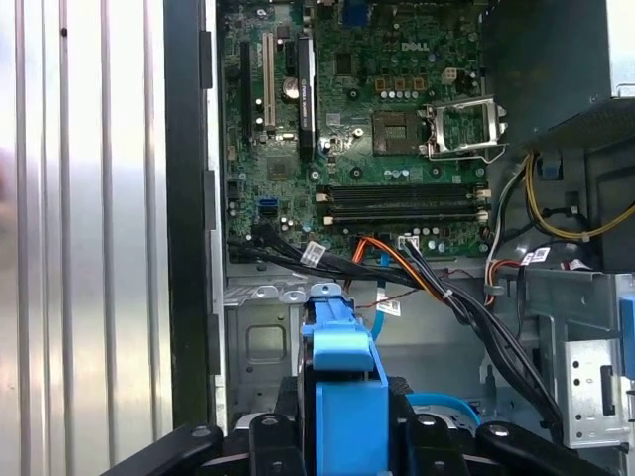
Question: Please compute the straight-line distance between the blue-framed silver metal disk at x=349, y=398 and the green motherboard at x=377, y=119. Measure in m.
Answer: 0.305 meters

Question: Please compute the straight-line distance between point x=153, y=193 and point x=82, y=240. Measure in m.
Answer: 0.079 meters

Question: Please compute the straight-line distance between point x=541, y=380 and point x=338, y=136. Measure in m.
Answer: 0.255 meters

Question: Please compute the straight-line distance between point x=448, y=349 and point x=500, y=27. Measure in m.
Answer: 0.305 meters

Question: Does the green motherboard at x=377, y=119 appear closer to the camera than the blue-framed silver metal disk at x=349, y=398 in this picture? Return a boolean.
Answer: false

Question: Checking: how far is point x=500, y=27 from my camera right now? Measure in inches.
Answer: 13.9 inches

